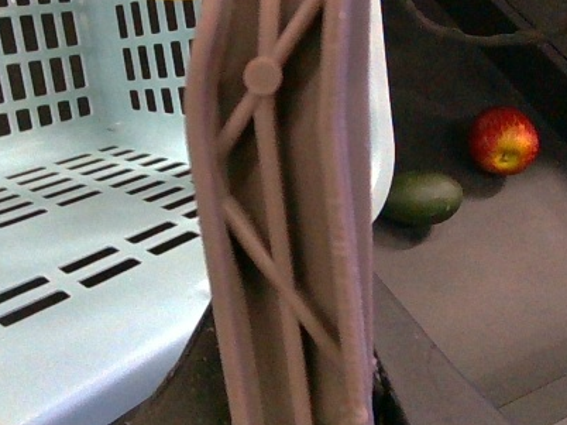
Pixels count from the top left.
What's the minimum gripper opening that fits around the red apple? (in inches) Answer in a sentence.
Edge to edge, the red apple spans 3.2 inches.
The green fruit at (423, 198) is how far from the red apple at (504, 140)? (in inches) Answer in a sentence.
The distance separating the red apple and the green fruit is roughly 6.1 inches.
distance from camera to the red apple? (in inches) Answer in a sentence.
The distance from the camera to the red apple is 26.7 inches.
